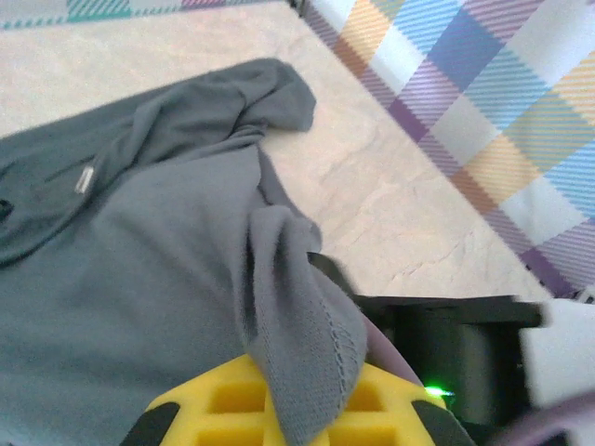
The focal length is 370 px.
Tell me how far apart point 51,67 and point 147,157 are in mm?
193

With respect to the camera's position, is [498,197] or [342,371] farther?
[498,197]

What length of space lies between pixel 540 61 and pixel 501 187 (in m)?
0.191

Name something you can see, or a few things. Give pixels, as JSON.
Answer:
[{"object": "t-shirt", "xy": [297, 325]}]

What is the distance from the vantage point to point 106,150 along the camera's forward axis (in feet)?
1.234

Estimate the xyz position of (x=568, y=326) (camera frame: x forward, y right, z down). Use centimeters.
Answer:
(13.5, 10.3, 3.8)

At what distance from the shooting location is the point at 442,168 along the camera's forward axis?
2.173ft

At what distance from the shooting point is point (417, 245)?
0.493m

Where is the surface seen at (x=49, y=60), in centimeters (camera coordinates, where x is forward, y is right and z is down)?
(45.3, -30.4, -20.5)

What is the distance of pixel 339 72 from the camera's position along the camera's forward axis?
631 millimetres

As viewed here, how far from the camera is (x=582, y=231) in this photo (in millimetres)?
530

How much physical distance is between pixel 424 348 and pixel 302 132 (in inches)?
16.43

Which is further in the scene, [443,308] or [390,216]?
[390,216]

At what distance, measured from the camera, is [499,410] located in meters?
0.132

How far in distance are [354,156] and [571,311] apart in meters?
0.423

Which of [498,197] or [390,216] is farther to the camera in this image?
[498,197]

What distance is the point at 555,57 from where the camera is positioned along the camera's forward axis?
47.5 centimetres

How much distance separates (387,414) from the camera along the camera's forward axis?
0.194ft
